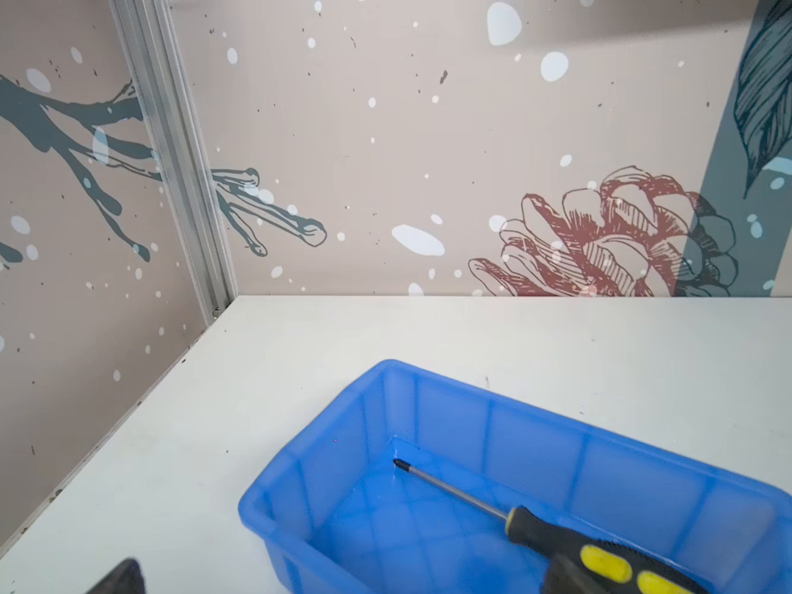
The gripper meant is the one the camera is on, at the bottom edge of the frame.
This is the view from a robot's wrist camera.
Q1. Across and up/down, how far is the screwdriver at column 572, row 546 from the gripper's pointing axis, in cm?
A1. Move 11.1 cm right and 7.6 cm down.

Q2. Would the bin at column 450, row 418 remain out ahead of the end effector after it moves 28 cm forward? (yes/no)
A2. no

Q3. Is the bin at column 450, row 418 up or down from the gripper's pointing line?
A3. Shift down.

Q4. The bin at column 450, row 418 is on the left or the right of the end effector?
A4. Right, no doubt.

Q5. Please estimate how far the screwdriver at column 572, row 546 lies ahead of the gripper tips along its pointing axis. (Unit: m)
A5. Approximately 0.066 m.

